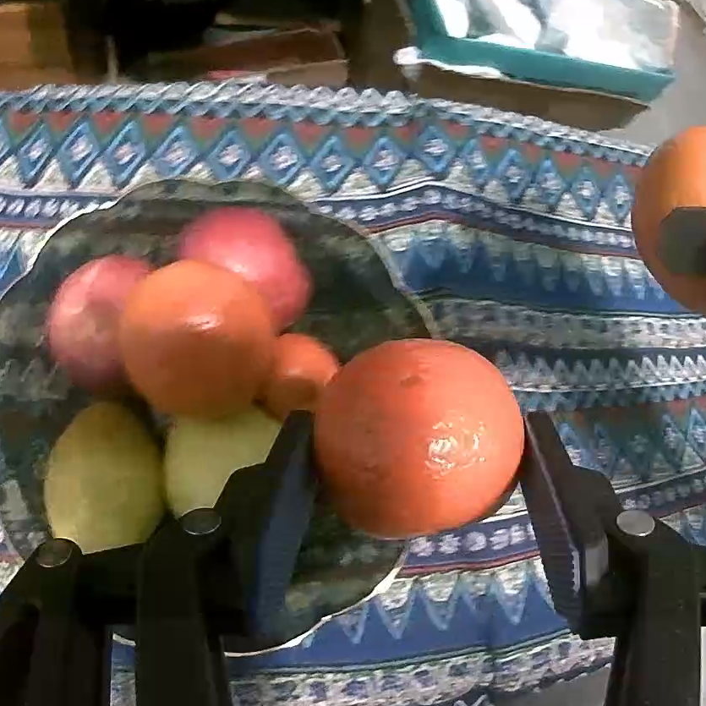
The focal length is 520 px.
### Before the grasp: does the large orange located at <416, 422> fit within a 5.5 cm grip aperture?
yes

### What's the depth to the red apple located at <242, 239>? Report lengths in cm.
24 cm

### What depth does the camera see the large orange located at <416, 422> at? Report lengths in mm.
97 mm

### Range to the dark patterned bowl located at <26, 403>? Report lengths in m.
0.23 m

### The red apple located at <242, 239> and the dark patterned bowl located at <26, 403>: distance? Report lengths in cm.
17 cm

